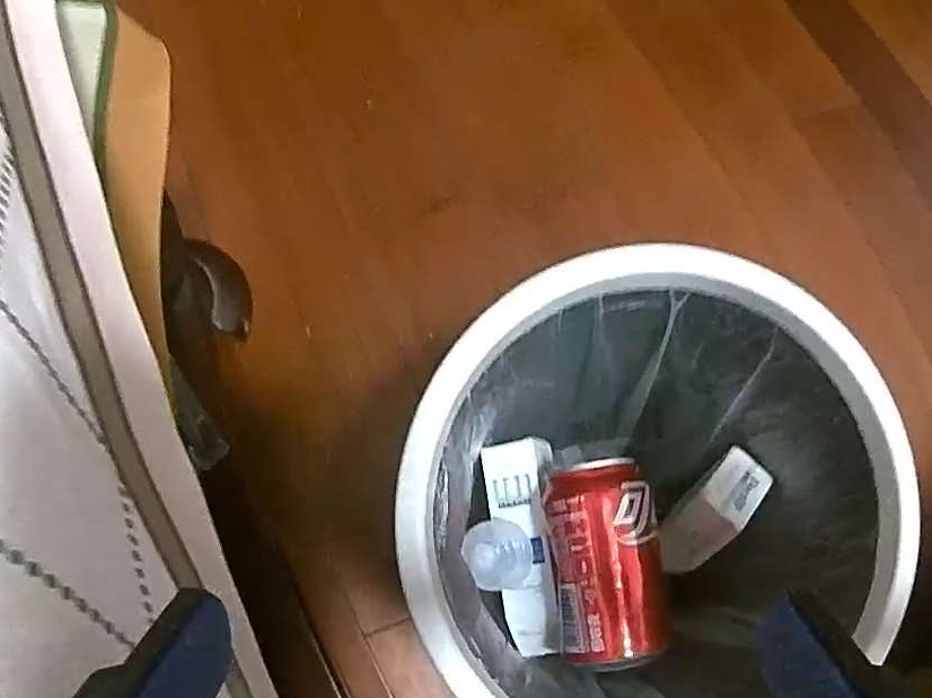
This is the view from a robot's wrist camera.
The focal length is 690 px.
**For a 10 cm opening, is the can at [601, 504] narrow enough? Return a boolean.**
true

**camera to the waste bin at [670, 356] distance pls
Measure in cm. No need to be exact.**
38

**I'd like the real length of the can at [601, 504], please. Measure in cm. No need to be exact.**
11

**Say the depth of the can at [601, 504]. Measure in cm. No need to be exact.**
36

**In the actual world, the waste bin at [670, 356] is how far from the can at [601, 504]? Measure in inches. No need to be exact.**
4

